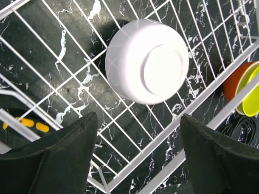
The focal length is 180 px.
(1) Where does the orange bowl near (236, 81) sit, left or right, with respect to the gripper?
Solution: right
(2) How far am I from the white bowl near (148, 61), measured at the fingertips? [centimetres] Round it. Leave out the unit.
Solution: 7
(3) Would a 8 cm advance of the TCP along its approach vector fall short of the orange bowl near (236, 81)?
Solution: yep
